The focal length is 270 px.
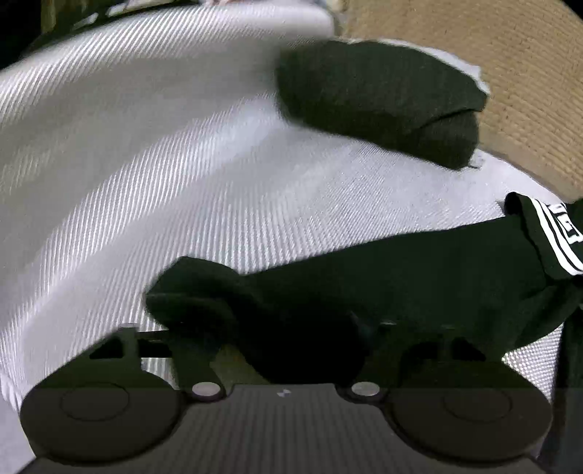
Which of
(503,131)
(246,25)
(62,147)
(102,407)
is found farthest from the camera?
(503,131)

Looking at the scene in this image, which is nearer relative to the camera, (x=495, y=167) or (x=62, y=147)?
(x=62, y=147)

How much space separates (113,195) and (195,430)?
22.5cm

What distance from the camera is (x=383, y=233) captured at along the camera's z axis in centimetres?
19.6

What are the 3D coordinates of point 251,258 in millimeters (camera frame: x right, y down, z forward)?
(-25, 10, 182)

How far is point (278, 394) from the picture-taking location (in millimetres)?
59

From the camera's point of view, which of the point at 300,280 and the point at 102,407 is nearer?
the point at 102,407

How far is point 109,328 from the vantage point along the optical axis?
0.145 m

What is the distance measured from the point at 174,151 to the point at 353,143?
7.45 inches

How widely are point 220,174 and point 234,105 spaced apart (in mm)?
92

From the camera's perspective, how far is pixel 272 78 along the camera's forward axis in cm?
29.1

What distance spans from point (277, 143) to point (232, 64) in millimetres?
102

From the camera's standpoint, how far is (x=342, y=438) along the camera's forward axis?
0.044m

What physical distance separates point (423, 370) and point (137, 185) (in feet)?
0.821

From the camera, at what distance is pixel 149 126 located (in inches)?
8.19

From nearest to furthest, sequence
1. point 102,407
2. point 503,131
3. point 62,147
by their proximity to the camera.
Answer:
point 102,407
point 62,147
point 503,131

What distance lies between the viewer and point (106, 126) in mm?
172

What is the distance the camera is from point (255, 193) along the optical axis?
8.96 inches

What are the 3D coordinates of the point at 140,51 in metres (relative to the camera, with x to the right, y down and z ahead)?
(-0.119, -0.155, 0.156)

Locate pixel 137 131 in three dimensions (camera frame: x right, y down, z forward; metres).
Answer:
(-0.133, -0.099, 0.201)

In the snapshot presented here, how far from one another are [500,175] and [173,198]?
14.74 inches

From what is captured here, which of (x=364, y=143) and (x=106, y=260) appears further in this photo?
(x=364, y=143)

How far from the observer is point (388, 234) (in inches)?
7.67
